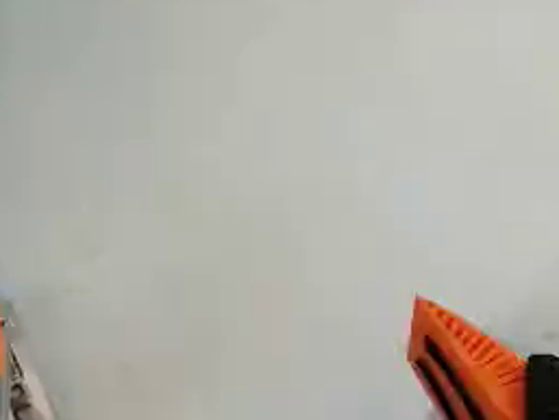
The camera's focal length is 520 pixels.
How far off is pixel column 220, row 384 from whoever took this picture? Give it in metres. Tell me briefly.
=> Somewhere near 1.097 m.
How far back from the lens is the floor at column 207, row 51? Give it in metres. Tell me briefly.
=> 0.883 m.
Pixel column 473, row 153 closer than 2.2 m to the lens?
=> Yes
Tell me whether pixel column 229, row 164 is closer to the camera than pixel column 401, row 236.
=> Yes
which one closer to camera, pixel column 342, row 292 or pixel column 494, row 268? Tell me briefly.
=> Pixel column 342, row 292 is closer.
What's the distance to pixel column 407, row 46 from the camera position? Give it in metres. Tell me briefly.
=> 1.058 m or so.
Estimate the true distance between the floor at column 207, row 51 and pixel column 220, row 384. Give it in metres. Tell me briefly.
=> roughly 0.676 m
